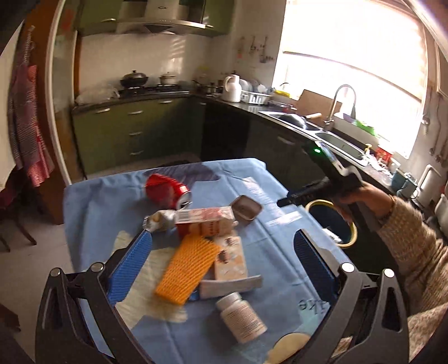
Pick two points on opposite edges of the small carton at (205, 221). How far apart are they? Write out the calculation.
Physical size ~ 11.5 cm
Edges: (175, 224), (234, 220)
Size in pixels = sqrt((234 - 175)**2 + (224 - 220)**2) = 59 px
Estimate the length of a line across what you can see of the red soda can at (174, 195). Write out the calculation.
Physical size ~ 12.1 cm
Edges: (145, 184), (191, 202)
Size in pixels = sqrt((191 - 145)**2 + (202 - 184)**2) = 49 px
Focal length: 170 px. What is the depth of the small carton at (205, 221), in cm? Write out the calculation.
Distance from the camera = focal length * physical size / size in pixels = 170 * 11.5 / 59 = 33.1 cm
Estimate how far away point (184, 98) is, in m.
1.64
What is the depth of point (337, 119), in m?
1.09
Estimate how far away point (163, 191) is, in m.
0.38
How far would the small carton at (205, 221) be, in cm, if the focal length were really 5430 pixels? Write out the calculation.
Distance from the camera = focal length * physical size / size in pixels = 5430 * 11.5 / 59 = 1058.4 cm
